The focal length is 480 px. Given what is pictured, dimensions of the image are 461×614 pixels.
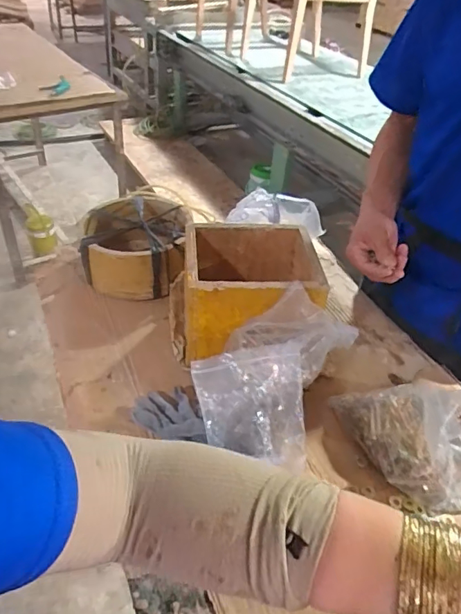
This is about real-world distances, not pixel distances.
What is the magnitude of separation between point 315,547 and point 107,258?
704mm

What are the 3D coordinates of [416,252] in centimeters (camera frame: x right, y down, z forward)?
(32.1, -9.6, 84.1)

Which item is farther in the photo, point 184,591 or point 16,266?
point 16,266

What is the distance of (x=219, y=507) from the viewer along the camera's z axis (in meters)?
0.274

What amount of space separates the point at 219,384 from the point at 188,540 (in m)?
0.394

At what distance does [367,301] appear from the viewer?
996mm

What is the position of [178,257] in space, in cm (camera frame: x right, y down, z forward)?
(-9.9, -9.4, 90.3)

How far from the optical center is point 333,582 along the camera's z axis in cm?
26.5

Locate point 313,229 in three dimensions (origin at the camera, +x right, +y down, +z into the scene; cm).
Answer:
(18.2, -17.2, 106.4)

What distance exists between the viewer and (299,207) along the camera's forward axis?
101.0 cm

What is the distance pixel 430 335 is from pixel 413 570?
64.5 centimetres

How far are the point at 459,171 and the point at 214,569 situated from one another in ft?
2.334

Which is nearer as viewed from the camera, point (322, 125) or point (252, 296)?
point (252, 296)

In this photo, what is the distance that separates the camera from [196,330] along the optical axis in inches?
29.20

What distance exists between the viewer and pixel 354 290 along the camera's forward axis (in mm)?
1021

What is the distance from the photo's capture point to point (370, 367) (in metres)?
0.857

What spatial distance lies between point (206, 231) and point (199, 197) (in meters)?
2.143

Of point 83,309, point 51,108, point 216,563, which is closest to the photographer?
point 216,563

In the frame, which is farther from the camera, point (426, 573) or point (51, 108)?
point (51, 108)

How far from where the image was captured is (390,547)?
25.8 centimetres

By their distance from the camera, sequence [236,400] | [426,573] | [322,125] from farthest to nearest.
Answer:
1. [322,125]
2. [236,400]
3. [426,573]

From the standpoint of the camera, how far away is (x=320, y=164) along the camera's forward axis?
7.905ft

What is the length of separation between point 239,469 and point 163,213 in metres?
0.765
